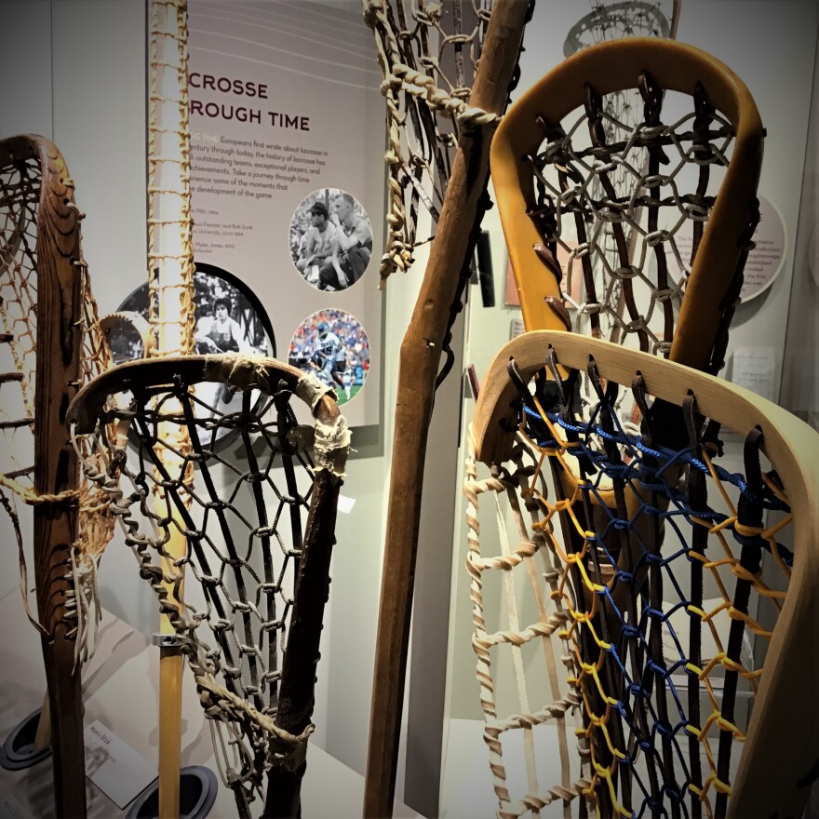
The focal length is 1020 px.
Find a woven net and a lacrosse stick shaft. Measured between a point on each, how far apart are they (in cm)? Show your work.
Woven net: at (228, 534), depth ≈ 97.0 cm
Lacrosse stick shaft: at (420, 402), depth ≈ 102.3 cm
Offset across the image ≈ 22.1 cm
Depth offset = 102.3 - 97.0 = 5.3 cm
Total distance = √(offset across the image² + depth offset²) = √(22.1² + 5.3²) = 22.7 cm
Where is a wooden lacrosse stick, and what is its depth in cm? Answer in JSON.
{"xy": [718, 216], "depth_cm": 75.7}
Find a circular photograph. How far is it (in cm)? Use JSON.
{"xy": [211, 334], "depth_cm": 135.7}
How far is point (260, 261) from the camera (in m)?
1.38
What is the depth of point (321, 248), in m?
1.43
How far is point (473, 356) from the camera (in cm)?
129.0
